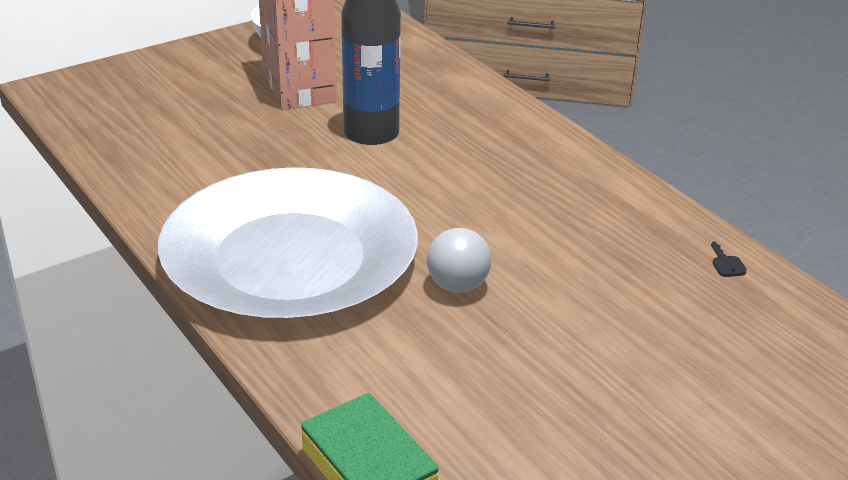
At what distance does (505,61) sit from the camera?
3.239 meters

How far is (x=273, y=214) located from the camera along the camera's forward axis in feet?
3.669

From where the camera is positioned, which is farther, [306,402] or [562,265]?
[562,265]

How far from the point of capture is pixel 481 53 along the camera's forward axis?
3.236 meters

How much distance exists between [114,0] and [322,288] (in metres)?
0.624

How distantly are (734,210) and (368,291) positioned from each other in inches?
79.83

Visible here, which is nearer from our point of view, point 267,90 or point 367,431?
point 367,431

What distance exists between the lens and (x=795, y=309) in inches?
40.36

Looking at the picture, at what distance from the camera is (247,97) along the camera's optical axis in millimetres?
1313

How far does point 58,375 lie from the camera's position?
169.9cm

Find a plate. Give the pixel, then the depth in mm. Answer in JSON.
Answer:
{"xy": [287, 242], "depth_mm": 1082}

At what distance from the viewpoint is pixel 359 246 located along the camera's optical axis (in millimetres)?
1079

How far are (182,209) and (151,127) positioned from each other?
202 mm

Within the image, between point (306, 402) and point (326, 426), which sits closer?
point (326, 426)

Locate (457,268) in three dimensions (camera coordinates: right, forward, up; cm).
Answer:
(2.9, 99.7, -2.4)

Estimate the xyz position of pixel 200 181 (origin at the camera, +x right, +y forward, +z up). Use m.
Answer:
(-0.224, 1.170, 0.059)

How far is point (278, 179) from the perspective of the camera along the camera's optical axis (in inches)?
44.89

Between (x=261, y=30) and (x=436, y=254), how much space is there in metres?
0.451
